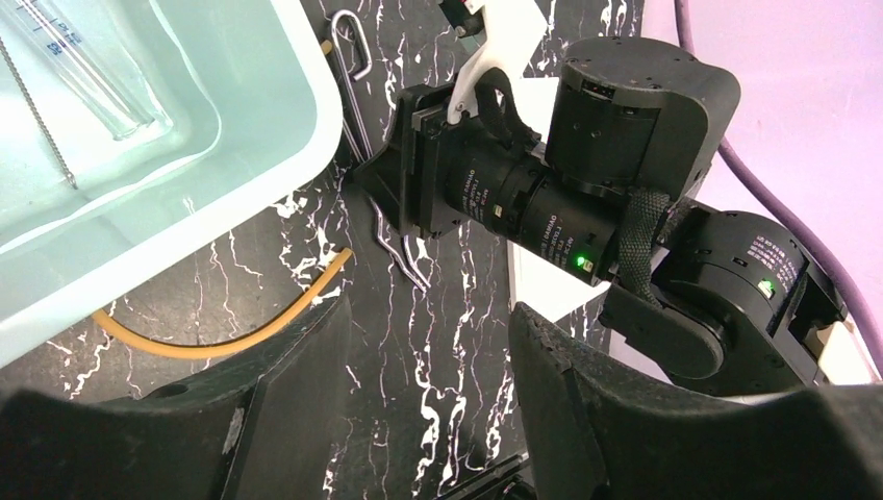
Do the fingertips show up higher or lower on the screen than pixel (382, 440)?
higher

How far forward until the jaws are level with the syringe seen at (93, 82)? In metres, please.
approximately 0.143 metres

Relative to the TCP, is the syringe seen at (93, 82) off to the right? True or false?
false

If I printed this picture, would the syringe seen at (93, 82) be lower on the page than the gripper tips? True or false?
false

